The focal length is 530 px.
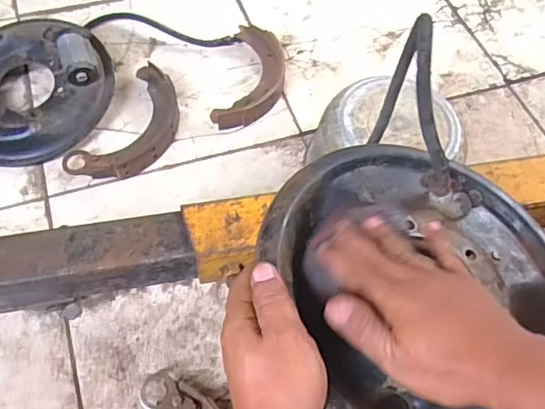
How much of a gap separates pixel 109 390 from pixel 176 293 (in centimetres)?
14.4

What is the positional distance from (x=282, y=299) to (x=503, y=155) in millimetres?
659

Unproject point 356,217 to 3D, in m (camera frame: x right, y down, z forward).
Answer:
(0.067, 0.010, 0.425)

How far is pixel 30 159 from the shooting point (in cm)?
79.5

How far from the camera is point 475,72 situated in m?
0.95

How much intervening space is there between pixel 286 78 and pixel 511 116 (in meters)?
0.39

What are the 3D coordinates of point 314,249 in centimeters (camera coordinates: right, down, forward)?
(3.2, 3.5, 41.0)

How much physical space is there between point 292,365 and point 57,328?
0.47 metres

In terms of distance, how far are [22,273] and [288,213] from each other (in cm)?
30.9

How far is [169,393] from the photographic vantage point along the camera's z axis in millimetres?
623

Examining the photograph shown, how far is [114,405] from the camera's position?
2.106 ft

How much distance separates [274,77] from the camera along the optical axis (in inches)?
34.80

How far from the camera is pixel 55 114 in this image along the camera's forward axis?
31.88 inches

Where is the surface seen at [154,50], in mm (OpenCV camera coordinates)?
(-207, -270, 928)

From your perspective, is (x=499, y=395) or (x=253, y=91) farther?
(x=253, y=91)

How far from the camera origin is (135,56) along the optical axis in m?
0.92

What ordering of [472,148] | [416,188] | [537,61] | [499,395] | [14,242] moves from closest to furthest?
1. [499,395]
2. [416,188]
3. [14,242]
4. [472,148]
5. [537,61]

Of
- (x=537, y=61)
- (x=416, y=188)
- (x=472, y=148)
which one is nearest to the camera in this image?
(x=416, y=188)

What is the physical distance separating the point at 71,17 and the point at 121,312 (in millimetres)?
569

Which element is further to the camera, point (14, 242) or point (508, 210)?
point (14, 242)

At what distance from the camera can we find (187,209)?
1.953 ft

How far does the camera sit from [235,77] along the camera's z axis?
0.91 meters

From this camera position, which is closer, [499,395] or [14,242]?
[499,395]
